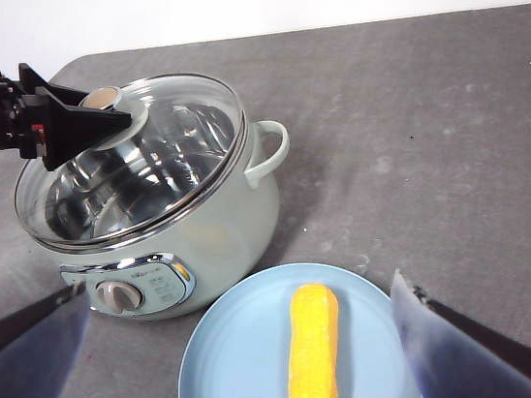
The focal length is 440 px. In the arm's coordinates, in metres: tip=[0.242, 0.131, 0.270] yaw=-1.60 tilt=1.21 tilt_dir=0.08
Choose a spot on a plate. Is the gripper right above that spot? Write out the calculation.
Plate: pixel (227, 364)
Where the gripper would land: below the image
Offset right in the image: about -0.084 m
Offset up in the image: about 0.116 m
Image right, in the arm's axes = (cos(yaw), sin(yaw)) = (cos(-1.60), sin(-1.60)) = (-0.029, -1.000)
Image up, in the arm's axes = (-sin(yaw), cos(yaw)) = (1.000, -0.029)
Move = offset right * image right + offset up * image up = -0.084 * (-0.029, -1.000) + 0.116 * (1.000, -0.029) = (0.118, 0.081) m
New position = tip + move = (0.242, 0.131) + (0.118, 0.081) = (0.360, 0.212) m
Distance to move = sqrt(0.118^2 + 0.081^2) = 0.143 m
Lined up (within 0.02 m)? 0.143 >= 0.02, so no
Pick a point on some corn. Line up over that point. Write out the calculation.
Corn: pixel (311, 360)
Where the gripper would land: below the image
Offset right in the image: about -0.005 m
Offset up in the image: about 0.091 m
Image right, in the arm's axes = (cos(yaw), sin(yaw)) = (cos(-1.60), sin(-1.60)) = (-0.029, -1.000)
Image up, in the arm's axes = (-sin(yaw), cos(yaw)) = (1.000, -0.029)
Move = offset right * image right + offset up * image up = -0.005 * (-0.029, -1.000) + 0.091 * (1.000, -0.029) = (0.091, 0.002) m
New position = tip + move = (0.242, 0.131) + (0.091, 0.002) = (0.333, 0.133) m
Distance to move = sqrt(0.091^2 + 0.002^2) = 0.091 m
Lined up before the move (within 0.02 m)? 0.091 >= 0.02, so no
